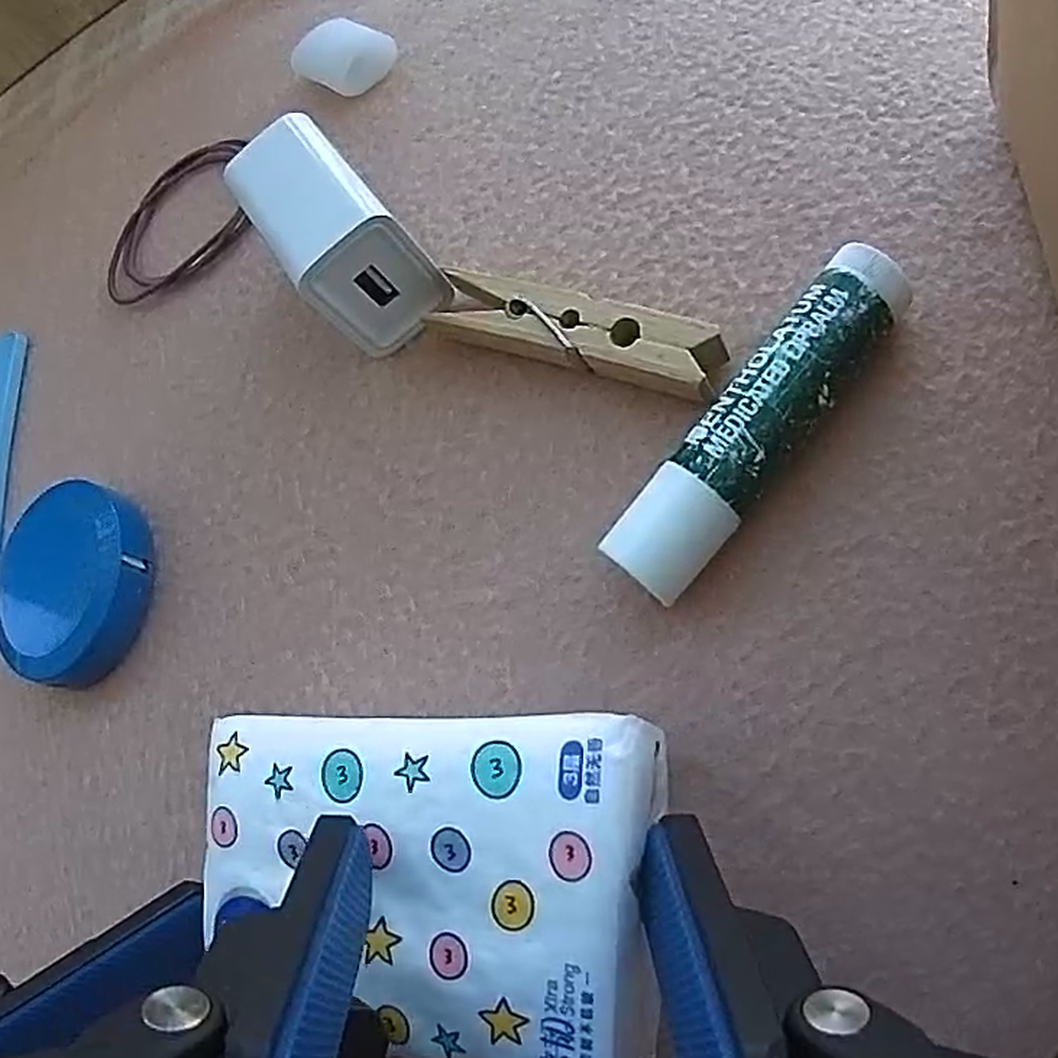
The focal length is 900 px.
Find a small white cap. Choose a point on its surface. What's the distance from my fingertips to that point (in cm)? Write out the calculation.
Where the fingertips would meet: pixel (508, 858), depth ≈ 12.9 cm
Small white cap: pixel (670, 530), depth ≈ 13.6 cm
Forward = object depth - fingertip depth = 13.6 - 12.9 = 0.7 cm
Right of the fingertips ≈ 2.5 cm
Down from the fingertips ≈ -4.9 cm
Straight-line distance = √(forward² + right² + down²) = √(0.7² + 2.5² + (-4.9)²) = 5.5 cm
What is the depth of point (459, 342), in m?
0.175
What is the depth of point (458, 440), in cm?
17.1
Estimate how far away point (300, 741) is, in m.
0.133
